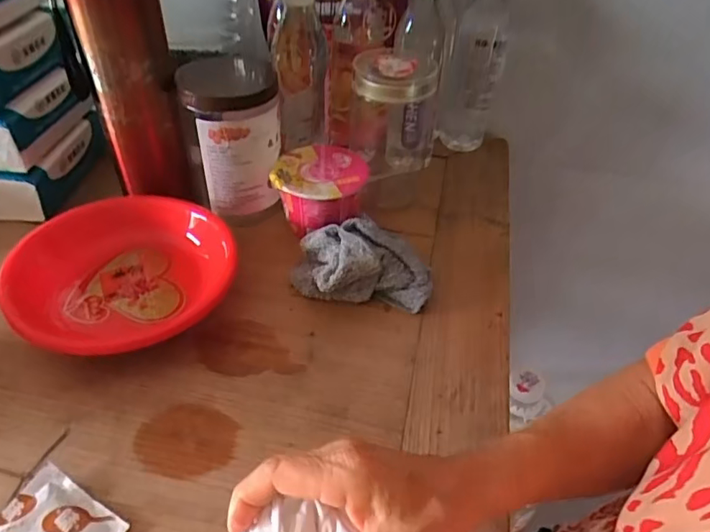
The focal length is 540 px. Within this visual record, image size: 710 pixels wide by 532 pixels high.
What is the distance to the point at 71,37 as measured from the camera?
48.1 centimetres

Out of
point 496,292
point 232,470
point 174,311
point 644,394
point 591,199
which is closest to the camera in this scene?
point 644,394

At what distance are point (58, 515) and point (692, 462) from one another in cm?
37.4

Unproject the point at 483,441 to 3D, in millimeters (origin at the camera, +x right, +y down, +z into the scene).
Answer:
(99, 135, 416)

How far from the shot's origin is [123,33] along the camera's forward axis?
0.473 meters

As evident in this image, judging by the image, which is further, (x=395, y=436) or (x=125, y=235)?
(x=125, y=235)

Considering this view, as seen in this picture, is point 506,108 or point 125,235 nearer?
point 125,235

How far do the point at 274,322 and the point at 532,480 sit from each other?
271 millimetres

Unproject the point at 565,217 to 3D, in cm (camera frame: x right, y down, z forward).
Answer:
(32.5, -7.5, 83.1)

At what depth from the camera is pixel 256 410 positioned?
429mm

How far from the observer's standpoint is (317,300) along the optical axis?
51.3 cm

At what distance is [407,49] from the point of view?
0.592m

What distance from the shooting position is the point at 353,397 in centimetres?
44.3

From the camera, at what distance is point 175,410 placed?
16.70 inches

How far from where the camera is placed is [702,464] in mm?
253

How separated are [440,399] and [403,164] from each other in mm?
324

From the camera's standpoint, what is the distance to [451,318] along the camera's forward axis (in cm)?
50.9

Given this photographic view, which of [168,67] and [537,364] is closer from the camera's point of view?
[168,67]

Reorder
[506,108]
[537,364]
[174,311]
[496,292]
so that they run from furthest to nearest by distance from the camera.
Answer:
[537,364]
[506,108]
[496,292]
[174,311]

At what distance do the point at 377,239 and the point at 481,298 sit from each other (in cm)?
11.8

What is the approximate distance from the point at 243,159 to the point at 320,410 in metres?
0.259

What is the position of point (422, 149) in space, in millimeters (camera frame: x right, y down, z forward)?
(84, -145, 677)

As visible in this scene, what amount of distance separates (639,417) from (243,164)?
405 millimetres
